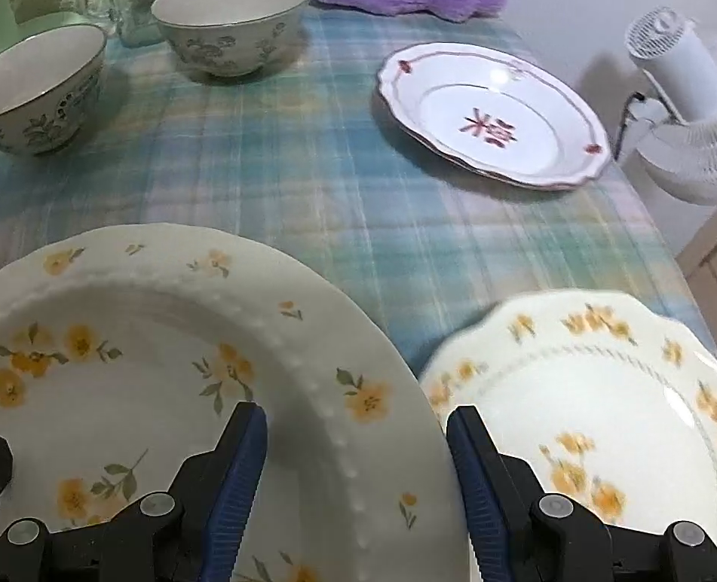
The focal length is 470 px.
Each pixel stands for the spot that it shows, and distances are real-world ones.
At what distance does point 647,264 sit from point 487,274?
0.417 feet

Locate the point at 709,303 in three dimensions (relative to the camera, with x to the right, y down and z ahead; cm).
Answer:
(95.8, 2.9, 100.4)

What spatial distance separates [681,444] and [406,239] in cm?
19.5

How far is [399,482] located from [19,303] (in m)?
0.14

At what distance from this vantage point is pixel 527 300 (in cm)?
20.3

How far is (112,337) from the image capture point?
13.8cm

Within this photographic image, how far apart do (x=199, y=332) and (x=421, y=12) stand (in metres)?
0.47

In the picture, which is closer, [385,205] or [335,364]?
[335,364]

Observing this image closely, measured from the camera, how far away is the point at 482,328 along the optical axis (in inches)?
7.57

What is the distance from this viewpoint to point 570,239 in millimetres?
279

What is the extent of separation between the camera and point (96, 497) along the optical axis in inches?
4.68

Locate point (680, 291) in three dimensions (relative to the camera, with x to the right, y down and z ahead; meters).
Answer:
(0.223, 0.000, 0.267)

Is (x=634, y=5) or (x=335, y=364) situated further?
(x=634, y=5)

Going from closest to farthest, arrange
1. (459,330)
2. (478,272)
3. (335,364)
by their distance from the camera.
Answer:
(335,364), (459,330), (478,272)

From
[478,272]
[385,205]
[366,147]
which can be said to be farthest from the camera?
[366,147]

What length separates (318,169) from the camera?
29.0cm

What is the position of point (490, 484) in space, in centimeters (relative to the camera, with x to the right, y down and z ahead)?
(2.6, 3.8, 8.3)

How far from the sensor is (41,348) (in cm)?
13.3

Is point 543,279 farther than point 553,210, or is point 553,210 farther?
point 553,210

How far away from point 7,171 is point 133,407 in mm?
272

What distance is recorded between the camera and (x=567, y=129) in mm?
322

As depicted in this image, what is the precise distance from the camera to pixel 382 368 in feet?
0.38

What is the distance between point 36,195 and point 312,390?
10.70 inches
